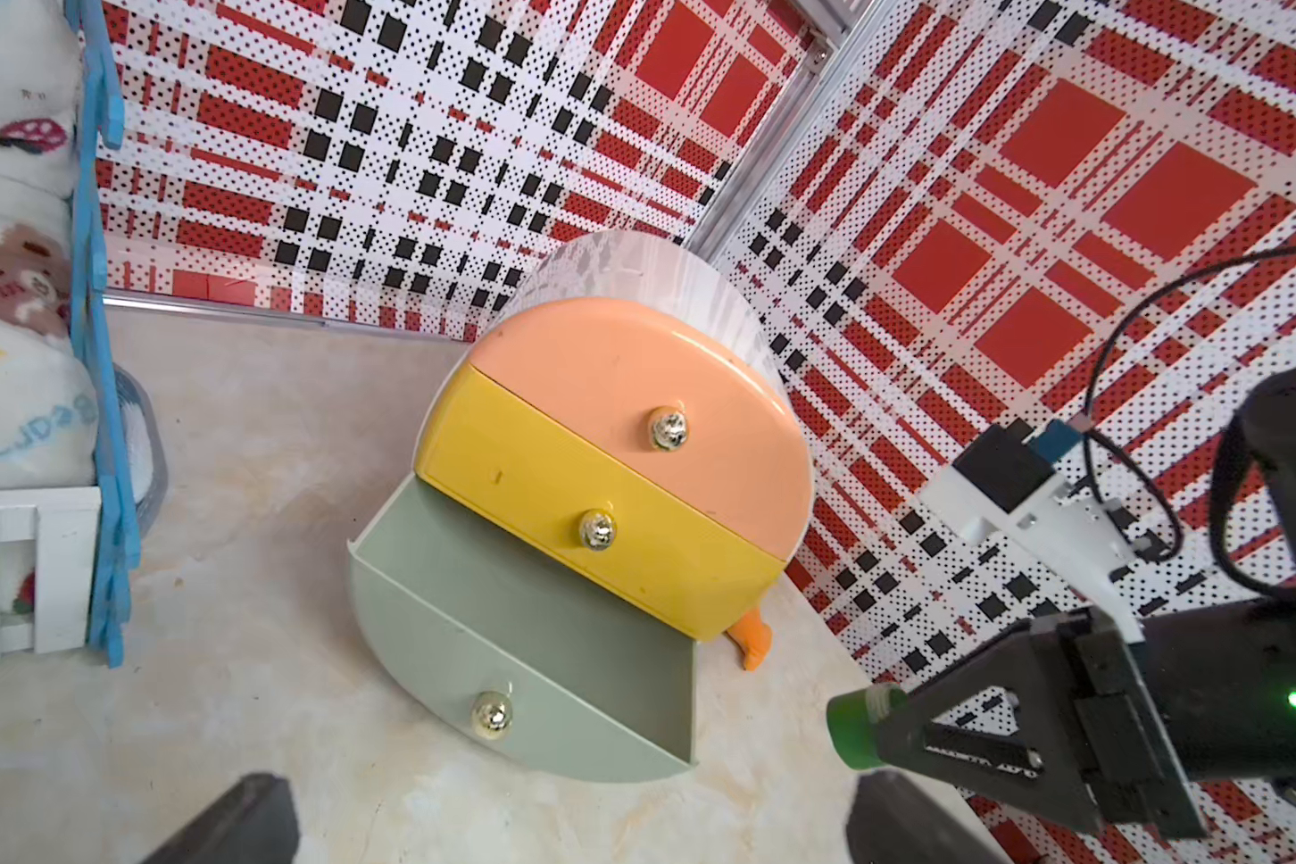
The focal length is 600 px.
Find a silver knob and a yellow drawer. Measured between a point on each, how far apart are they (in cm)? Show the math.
Silver knob: pixel (595, 525), depth ≈ 34.8 cm
Yellow drawer: pixel (500, 458), depth ≈ 34.9 cm
Gap across the image ≈ 6.6 cm
Depth gap = 34.9 - 34.8 = 0.1 cm
Straight-line distance = √(gap across the image² + depth gap²) = √(6.6² + 0.1²) = 6.6 cm
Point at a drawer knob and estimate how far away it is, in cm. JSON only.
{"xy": [494, 710], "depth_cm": 32.2}
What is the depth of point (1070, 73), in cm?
56.6
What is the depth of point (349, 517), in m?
0.45
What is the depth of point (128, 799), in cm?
27.3
